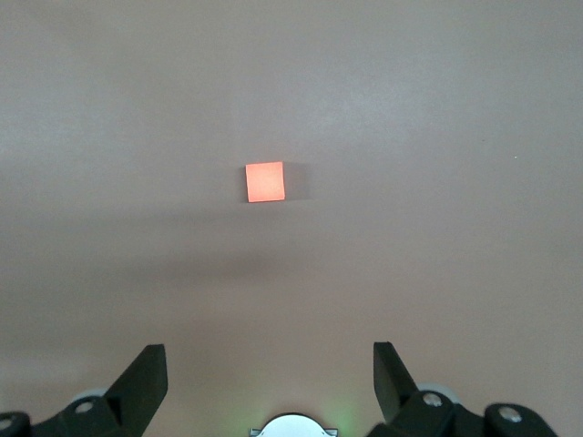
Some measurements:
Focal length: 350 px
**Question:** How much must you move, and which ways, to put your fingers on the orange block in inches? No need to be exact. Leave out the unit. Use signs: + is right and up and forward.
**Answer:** (-1, 3, 17)

